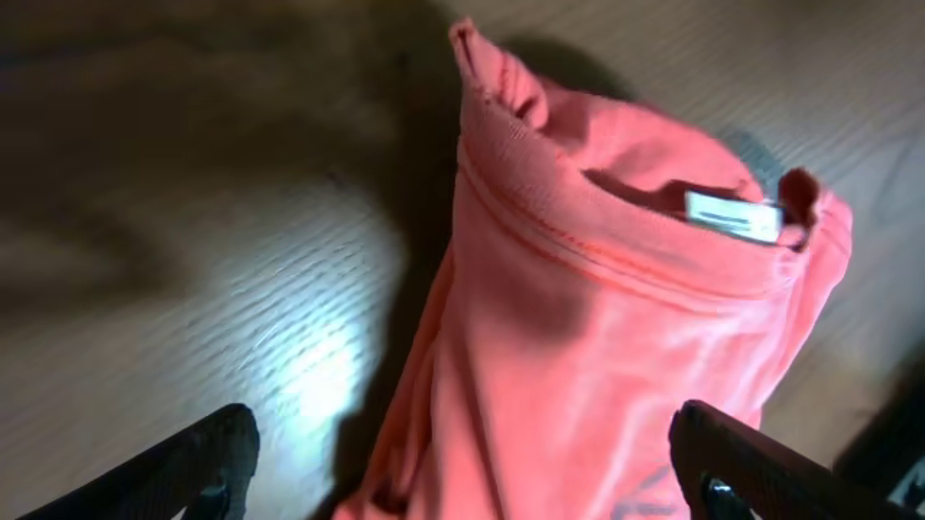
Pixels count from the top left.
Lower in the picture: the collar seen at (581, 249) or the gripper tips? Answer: The gripper tips.
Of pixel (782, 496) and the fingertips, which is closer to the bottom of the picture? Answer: Pixel (782, 496).
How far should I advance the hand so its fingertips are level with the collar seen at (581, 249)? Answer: 3.4 cm.
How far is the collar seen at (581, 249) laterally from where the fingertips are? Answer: 2.9 cm to the right.
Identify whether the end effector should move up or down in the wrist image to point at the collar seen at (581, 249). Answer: Up.
